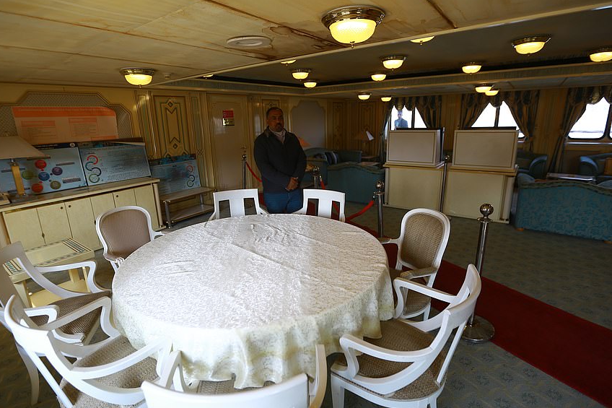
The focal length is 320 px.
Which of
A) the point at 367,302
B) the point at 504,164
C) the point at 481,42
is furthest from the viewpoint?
the point at 504,164

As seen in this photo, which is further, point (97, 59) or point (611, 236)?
point (611, 236)

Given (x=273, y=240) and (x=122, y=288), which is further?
(x=273, y=240)

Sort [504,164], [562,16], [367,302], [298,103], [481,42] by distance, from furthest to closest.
[298,103], [504,164], [481,42], [562,16], [367,302]

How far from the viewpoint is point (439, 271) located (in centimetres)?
327

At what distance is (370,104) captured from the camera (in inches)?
386

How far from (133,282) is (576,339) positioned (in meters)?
2.93

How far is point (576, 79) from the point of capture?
5.57m

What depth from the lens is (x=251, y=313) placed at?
1.35 m

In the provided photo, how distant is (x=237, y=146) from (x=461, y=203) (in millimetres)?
4252

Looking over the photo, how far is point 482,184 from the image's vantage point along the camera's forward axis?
4697mm

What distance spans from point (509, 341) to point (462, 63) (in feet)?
13.3

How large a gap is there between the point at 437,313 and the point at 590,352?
3.05 feet

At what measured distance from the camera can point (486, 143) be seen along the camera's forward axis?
4606 millimetres

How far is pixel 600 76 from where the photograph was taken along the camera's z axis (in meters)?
5.00

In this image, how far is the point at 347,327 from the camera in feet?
4.74

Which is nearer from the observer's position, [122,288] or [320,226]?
[122,288]

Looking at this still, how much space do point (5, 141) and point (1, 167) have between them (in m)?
0.46

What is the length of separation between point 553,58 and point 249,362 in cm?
568

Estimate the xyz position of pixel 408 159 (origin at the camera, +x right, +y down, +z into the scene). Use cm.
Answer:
(168, -74, 527)

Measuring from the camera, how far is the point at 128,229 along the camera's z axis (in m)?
2.52

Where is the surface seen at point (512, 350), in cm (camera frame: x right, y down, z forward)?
(139, 99, 220)

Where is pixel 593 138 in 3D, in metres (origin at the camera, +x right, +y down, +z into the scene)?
(6.30, -1.44, 7.21)
